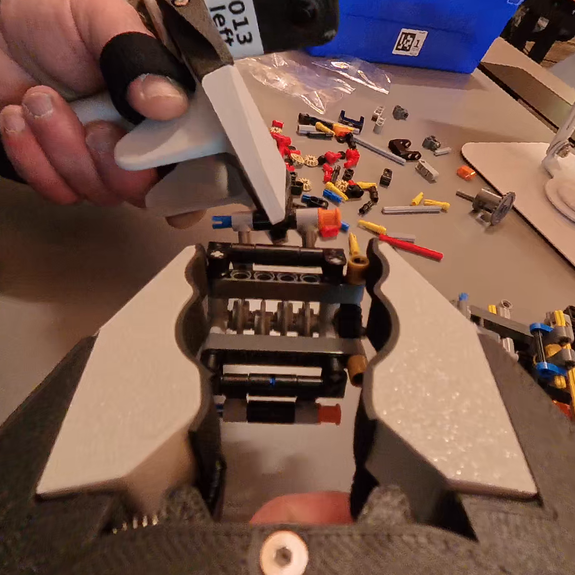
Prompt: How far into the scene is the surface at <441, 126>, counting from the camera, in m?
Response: Its depth is about 0.440 m.

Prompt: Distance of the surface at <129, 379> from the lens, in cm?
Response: 7.9 cm, roughly.

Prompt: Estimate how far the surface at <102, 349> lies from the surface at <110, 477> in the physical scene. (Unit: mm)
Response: Around 31 mm, point to point.

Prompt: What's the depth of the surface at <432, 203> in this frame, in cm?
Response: 32.7 cm from the camera.

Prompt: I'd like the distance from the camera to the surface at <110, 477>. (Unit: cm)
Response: Roughly 6.2 cm.

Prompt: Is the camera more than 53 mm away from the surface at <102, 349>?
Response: yes

